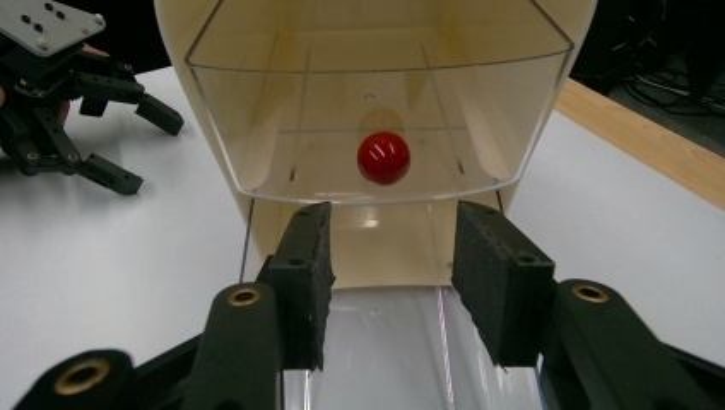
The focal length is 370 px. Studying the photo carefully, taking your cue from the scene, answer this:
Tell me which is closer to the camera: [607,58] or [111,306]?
[111,306]

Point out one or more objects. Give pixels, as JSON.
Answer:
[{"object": "red knob", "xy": [383, 158]}]

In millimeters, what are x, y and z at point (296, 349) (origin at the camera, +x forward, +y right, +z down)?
(76, -13, 30)

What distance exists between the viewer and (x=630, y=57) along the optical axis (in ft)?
5.27

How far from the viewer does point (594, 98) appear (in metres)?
0.41

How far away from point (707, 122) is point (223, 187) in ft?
6.16

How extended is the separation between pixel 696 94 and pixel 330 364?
1.98 metres

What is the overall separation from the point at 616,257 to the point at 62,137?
16.14 inches

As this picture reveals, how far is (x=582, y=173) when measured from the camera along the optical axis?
0.31 metres

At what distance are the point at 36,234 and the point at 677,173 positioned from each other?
52.9cm

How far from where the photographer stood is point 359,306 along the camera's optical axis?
235 millimetres

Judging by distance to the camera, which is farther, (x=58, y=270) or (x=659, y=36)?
(x=659, y=36)

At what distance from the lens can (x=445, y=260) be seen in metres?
0.25

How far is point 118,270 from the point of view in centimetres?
25.7

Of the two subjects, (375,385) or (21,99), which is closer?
(375,385)

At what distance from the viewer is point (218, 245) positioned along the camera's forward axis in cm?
27.1

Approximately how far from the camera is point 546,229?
0.27m

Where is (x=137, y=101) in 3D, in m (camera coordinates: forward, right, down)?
(0.342, -0.207, -0.095)
